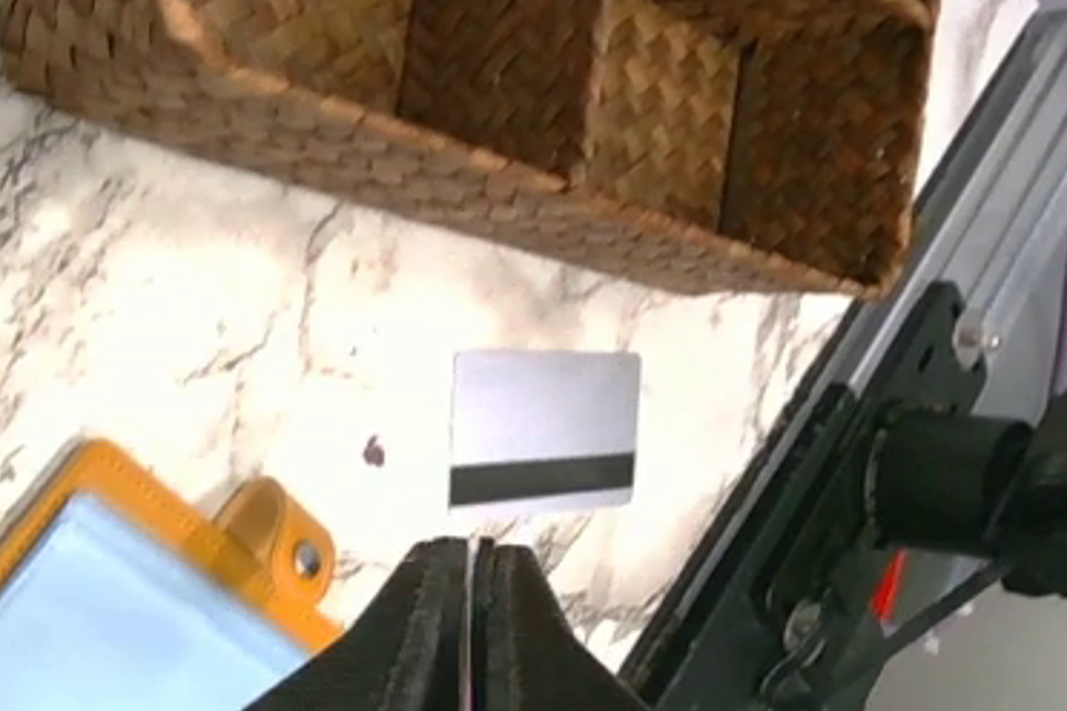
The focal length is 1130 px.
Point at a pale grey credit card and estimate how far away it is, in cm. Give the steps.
Position in the image: (546, 420)
Edges: (543, 510), (547, 353)
Size in the image = √((547 − 543)² + (510 − 353)²) = 157 px
Actual size ≈ 5.3 cm
Distance = focal length × actual size ÷ size in the image = 1130 × 5.3 ÷ 157 = 38.1 cm
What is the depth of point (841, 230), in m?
0.382
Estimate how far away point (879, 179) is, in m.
0.374
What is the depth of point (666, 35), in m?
0.394
